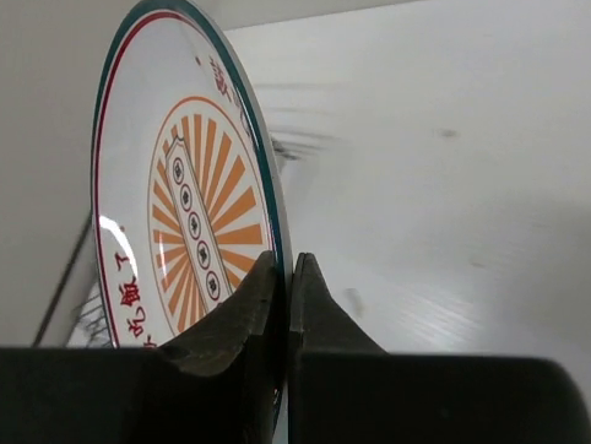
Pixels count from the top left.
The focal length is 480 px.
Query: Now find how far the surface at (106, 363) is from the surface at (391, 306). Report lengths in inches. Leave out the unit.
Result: 15.0
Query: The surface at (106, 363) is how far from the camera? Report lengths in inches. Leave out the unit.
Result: 1.3
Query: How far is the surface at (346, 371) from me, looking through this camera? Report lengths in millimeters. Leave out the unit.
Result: 33
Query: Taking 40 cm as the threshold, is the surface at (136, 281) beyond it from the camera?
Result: no
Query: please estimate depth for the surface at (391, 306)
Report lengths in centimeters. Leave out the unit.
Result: 39.9
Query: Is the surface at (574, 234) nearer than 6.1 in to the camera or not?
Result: no
